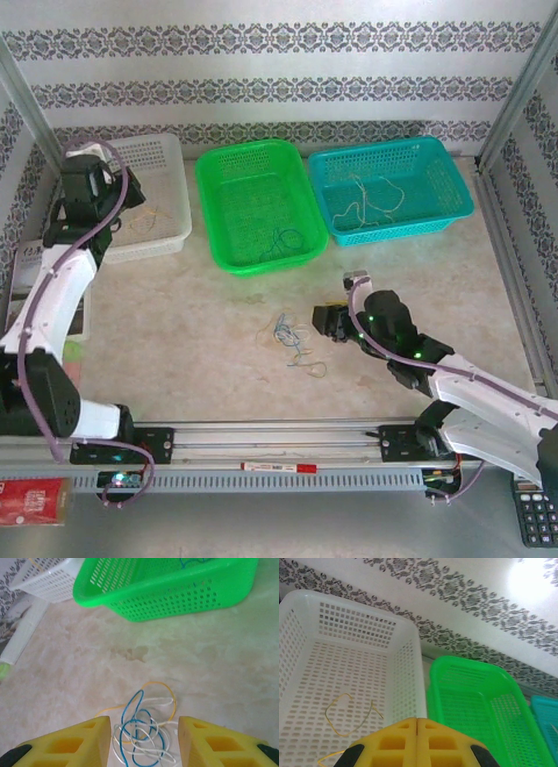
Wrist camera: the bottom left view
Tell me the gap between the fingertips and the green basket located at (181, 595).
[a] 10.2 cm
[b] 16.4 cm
b
